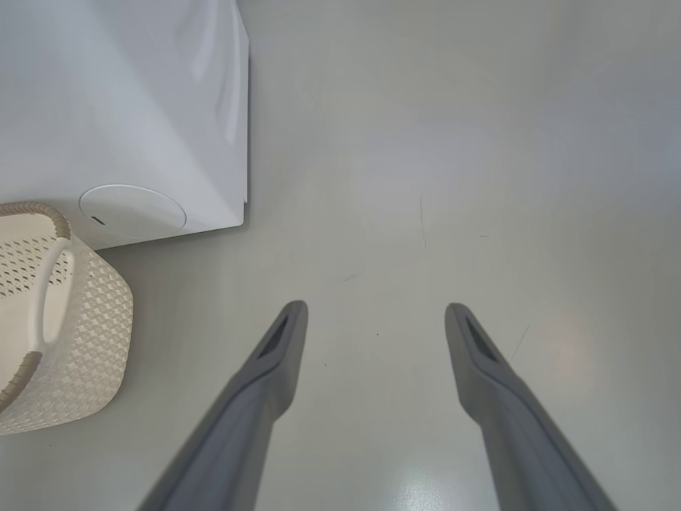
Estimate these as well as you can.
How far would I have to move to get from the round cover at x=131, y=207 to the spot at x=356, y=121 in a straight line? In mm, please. roughly 345 millimetres
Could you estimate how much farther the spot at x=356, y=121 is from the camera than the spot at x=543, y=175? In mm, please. roughly 106 millimetres
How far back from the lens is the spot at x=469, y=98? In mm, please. roughly 545 millimetres
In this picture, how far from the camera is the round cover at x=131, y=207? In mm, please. roughly 405 millimetres
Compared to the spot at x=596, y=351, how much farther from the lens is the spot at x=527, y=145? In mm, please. roughly 148 millimetres
